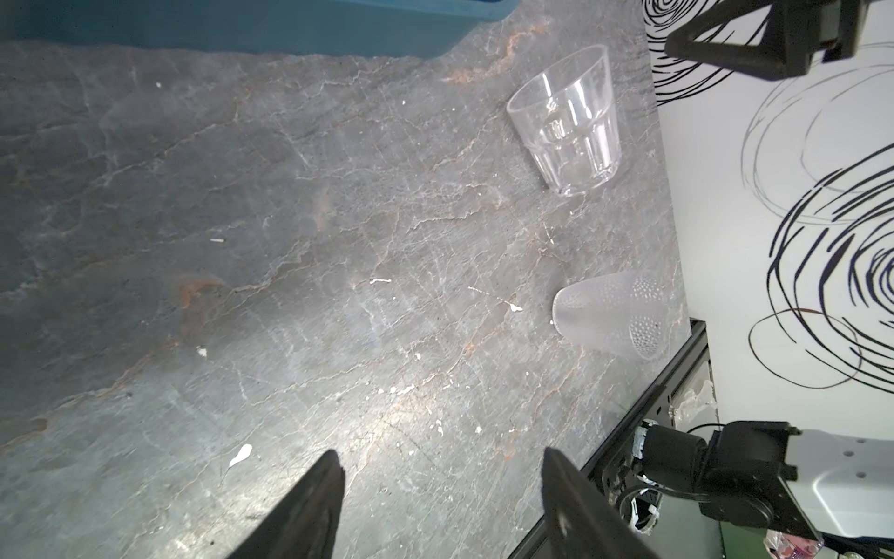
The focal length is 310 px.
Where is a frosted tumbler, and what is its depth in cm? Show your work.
Location: (609, 315)
Edges: (610, 274), (610, 353)
Span in the image = 353 − 274 = 79 px
Real span ≈ 6.5 cm
Distance from the camera = focal length × real span / span in the image = 310 × 6.5 / 79 = 25.5 cm
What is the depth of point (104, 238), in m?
0.137
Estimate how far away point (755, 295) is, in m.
0.509
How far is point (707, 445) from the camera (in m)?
0.342
